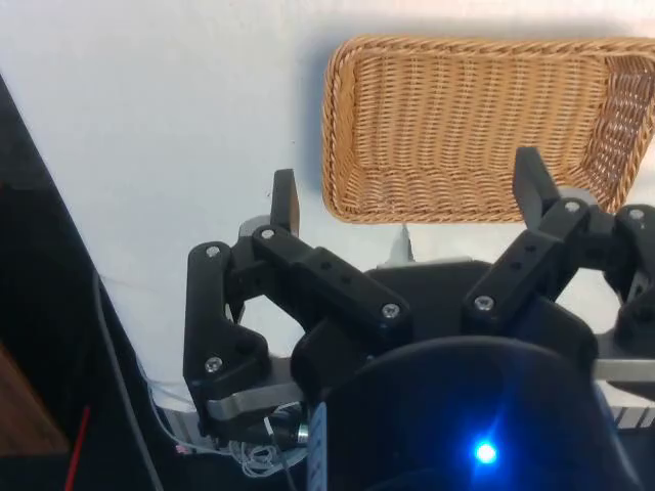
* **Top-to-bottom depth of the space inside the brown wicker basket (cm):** 5 cm
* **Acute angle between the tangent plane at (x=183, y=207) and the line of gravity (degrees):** 90°
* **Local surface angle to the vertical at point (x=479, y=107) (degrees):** 88°
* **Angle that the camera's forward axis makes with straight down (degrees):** 44°
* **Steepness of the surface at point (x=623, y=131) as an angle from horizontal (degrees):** 77°
